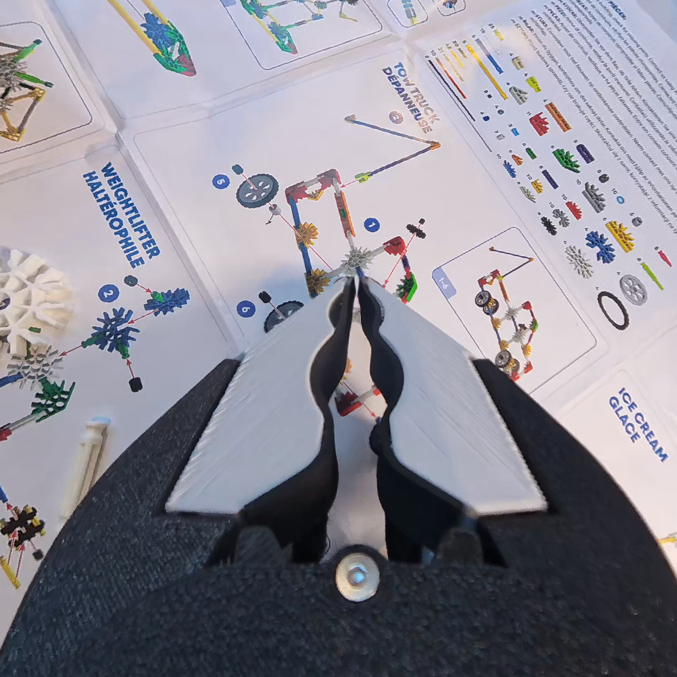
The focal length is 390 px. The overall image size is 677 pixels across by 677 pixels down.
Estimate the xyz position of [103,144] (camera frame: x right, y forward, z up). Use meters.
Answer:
(-0.094, 0.161, 0.078)

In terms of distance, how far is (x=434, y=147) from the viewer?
0.182 metres

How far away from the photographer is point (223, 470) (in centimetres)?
7.2

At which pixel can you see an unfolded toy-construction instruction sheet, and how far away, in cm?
(248, 136), 17.1 cm

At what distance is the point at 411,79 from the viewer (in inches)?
7.46

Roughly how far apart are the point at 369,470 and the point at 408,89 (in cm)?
17.8

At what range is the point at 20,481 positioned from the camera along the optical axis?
0.436 feet

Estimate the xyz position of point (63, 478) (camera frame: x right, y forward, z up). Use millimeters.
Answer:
(-87, 135, -45)

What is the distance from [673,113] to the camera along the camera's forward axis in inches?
7.94

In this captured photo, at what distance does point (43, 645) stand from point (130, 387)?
0.100 meters

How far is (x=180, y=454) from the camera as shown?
0.075m

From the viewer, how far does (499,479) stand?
0.221ft

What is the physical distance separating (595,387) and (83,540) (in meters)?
0.181

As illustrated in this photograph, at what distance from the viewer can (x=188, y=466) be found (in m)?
0.073

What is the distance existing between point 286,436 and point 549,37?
26.2cm

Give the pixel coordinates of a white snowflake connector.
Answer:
[1, 304]
